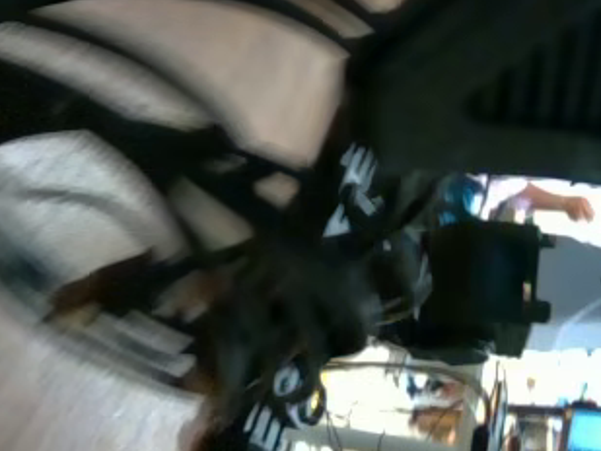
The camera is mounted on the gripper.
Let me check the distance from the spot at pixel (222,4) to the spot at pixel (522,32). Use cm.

30.8 centimetres

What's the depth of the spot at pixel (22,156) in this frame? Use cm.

23.8 centimetres

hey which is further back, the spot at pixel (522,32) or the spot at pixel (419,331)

The spot at pixel (419,331)

